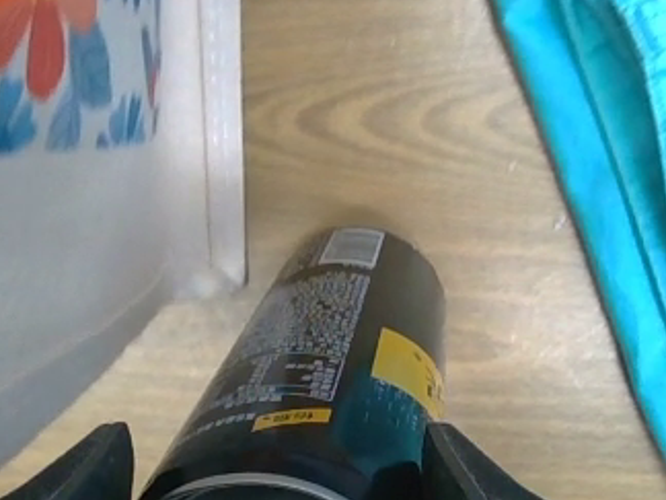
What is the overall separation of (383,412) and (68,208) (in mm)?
84

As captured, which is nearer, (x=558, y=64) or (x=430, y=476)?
(x=430, y=476)

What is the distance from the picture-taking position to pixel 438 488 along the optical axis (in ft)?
0.42

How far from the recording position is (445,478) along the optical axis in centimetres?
12.0

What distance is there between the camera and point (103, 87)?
0.613ft

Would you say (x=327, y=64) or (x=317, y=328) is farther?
(x=327, y=64)

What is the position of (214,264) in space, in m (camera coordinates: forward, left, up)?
(0.276, 0.040, -0.005)

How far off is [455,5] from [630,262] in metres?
0.10

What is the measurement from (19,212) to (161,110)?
97mm

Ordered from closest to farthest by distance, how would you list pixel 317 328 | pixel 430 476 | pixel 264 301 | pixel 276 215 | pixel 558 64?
pixel 430 476 < pixel 317 328 < pixel 264 301 < pixel 558 64 < pixel 276 215

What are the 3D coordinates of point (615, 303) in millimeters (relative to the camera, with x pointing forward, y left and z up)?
(264, -92, -18)

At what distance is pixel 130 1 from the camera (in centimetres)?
19.3

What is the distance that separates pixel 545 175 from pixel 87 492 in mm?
198

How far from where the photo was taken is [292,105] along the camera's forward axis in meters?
0.27

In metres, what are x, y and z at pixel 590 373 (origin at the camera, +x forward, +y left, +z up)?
(0.278, -0.089, -0.043)

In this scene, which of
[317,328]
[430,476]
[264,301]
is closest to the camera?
[430,476]

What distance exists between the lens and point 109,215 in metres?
0.20

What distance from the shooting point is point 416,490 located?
14.3cm

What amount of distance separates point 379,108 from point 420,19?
30mm

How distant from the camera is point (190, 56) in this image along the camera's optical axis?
0.26 meters

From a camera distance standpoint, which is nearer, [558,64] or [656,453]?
[558,64]

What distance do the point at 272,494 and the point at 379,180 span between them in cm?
16.1

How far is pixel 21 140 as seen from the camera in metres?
0.16
